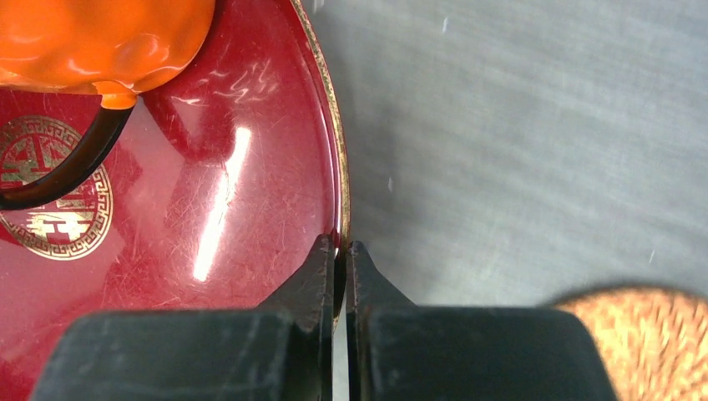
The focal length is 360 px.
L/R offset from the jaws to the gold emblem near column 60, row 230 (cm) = 13.2 to the left
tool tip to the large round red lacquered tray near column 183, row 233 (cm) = 7.0
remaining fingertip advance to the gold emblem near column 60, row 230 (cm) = 1.6
